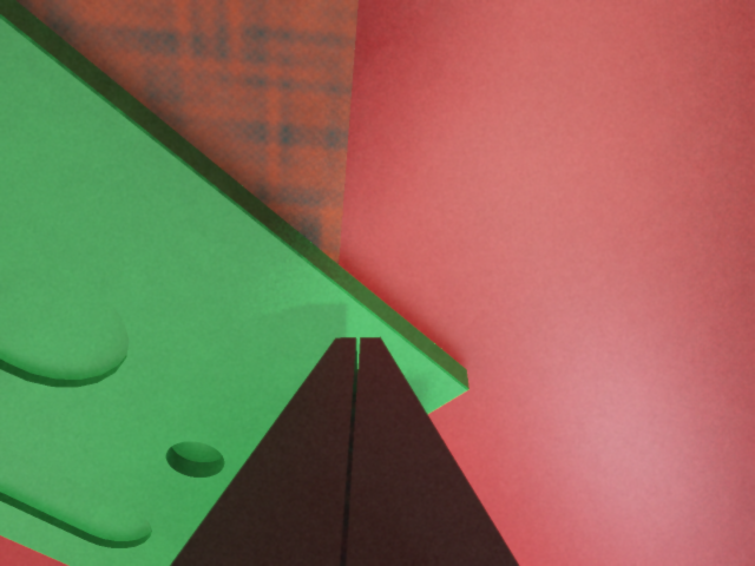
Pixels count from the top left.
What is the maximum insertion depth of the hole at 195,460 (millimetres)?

6

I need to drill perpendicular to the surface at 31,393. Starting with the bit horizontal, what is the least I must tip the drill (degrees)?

90

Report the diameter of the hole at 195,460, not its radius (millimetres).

19

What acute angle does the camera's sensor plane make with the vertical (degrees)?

52

